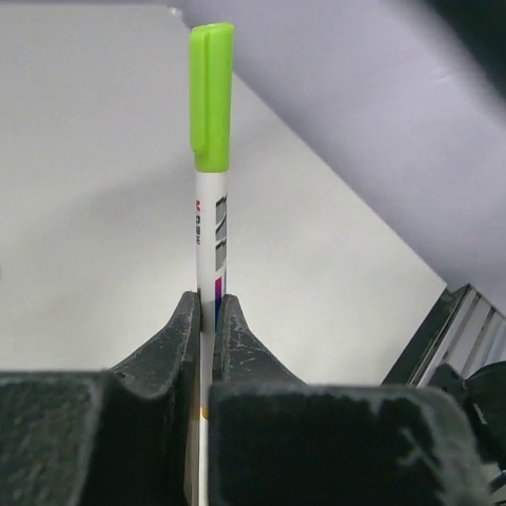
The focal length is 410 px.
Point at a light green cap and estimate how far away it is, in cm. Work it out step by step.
Pixel: (210, 39)
Endpoints: (211, 24), (211, 172)
Size in pixels = 172 - 24 = 148 px
Actual size ≈ 4.0 cm
Distance from the camera = focal length * actual size / size in pixels = 410 * 4.0 / 148 = 11.1 cm
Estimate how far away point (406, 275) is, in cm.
60.1
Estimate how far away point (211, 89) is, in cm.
11.5
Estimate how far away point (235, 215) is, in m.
0.52
